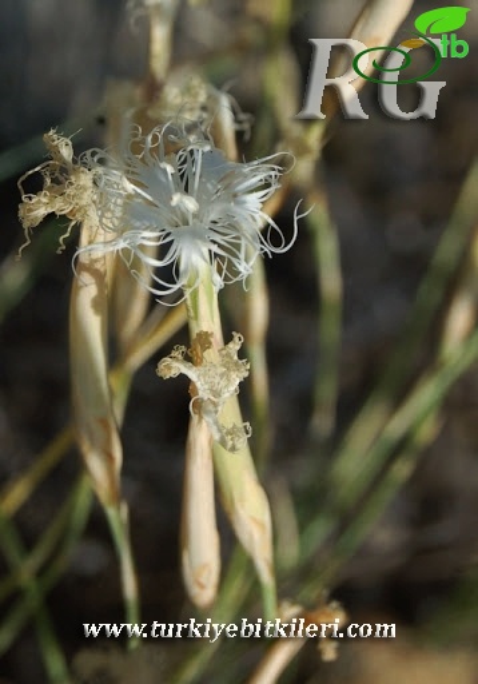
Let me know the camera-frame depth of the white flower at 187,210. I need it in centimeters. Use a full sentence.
The distance from the camera to the white flower at 187,210 is 10.7 cm.

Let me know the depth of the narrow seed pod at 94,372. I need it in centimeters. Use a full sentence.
The distance from the camera to the narrow seed pod at 94,372 is 11.0 cm.

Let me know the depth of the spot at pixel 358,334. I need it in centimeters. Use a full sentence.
The distance from the camera to the spot at pixel 358,334 is 14.7 cm.

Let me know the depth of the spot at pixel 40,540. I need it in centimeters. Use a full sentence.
The distance from the camera to the spot at pixel 40,540 is 13.9 cm.

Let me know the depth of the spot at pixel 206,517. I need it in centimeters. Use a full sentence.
The distance from the camera to the spot at pixel 206,517 is 11.0 cm.

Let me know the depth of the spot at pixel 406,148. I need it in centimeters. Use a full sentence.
The distance from the camera to the spot at pixel 406,148 is 13.8 cm.

